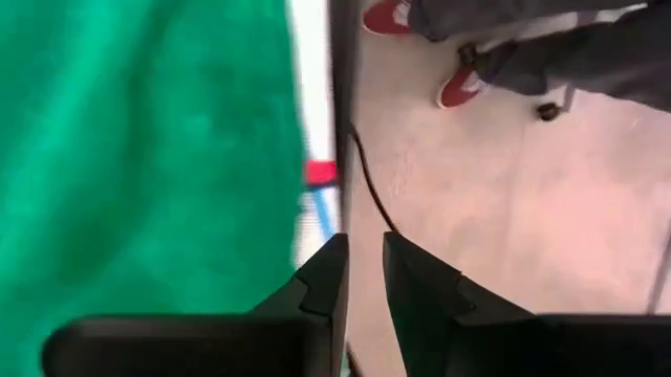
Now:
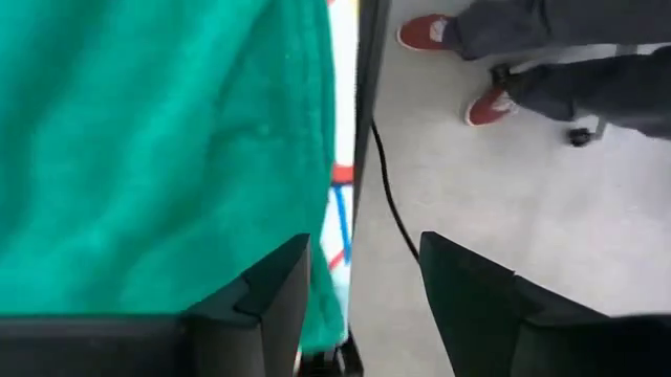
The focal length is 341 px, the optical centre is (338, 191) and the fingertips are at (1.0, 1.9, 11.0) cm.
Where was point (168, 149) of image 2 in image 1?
[62, 163]
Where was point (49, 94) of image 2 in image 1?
out of view
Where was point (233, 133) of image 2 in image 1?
[166, 129]
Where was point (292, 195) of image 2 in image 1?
[253, 207]
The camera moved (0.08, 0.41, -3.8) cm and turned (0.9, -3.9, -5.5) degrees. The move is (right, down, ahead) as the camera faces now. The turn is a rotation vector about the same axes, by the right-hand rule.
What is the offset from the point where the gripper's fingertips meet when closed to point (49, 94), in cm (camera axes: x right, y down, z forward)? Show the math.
In image 1: out of view, so can't triangulate
Depth ≈ 14.0 cm
Right of the camera = (x - centre x) * depth / focal length = (49 - 338) * 14.0 / 341 = -11.9 cm
Down from the camera = (y - centre y) * depth / focal length = (94 - 191) * 14.0 / 341 = -4.0 cm
Offset = (right, down, depth) - fingertips = (-11.9, -4.0, 14.0) - (1.0, 1.9, 11.0) = (-12.9, -5.9, 3.0) cm
Between the fingers? no
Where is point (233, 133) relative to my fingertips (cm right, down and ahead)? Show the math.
In image 1: (166, 129)
Lens distortion: small
Corrected for the turn = (166, 129) rotated by (-0.9, 3.9, 5.5) degrees = (201, 122)
Parallax in x = 201 - 233 = -32 px
Pixels from centre = 201 - 338 = -137 px
Depth = (focal length * move right - pixels from centre * move ahead) / parallax = (341 * 0.08 - (-137) * (-3.8)) / (-32) = (27.28 - 520.6) / (-32) = -493.32 / (-32) = 15.4 cm
Right of the camera = (x - centre x) * depth / focal length = (233 - 338) * 15.4 / 341 = -4.7 cm
Down from the camera = (y - centre y) * depth / focal length = (133 - 191) * 15.4 / 341 = -2.6 cm
Offset = (right, down, depth) - fingertips = (-4.7, -2.6, 15.4) - (1.0, 1.9, 11.0) = (-5.7, -4.5, 4.4) cm
Between the fingers? no
